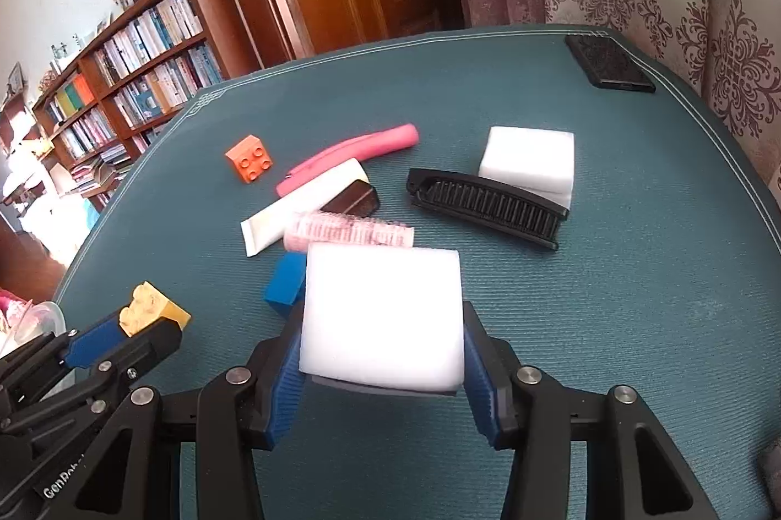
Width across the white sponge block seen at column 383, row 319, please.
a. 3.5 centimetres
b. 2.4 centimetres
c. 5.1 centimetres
c
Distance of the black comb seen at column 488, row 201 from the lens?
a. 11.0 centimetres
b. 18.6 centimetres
b
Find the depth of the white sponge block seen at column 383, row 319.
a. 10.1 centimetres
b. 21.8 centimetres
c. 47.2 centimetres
a
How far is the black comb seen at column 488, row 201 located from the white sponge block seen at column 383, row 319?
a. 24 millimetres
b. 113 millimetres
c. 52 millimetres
b
